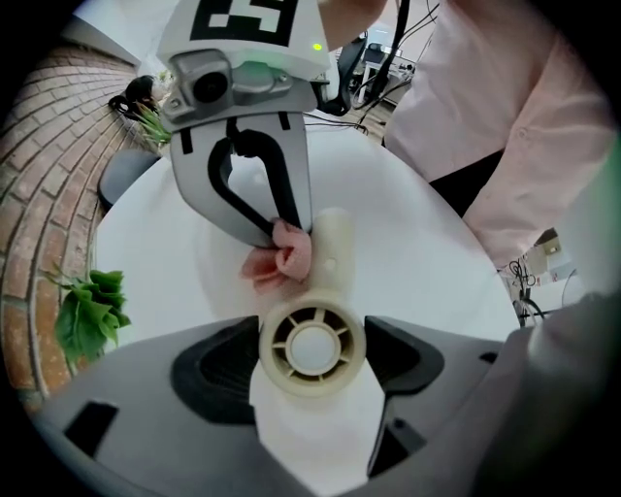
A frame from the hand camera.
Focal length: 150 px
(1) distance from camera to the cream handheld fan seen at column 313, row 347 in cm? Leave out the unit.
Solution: 8.5
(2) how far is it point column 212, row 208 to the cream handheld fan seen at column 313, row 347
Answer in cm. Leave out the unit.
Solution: 11.1
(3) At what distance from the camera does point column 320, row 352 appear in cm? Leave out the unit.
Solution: 8.4
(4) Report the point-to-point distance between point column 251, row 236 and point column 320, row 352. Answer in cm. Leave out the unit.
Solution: 9.1
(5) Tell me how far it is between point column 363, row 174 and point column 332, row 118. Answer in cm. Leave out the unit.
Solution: 16.9
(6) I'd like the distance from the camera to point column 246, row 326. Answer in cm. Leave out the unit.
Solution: 7.8
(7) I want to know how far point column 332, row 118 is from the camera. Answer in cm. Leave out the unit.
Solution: 23.7
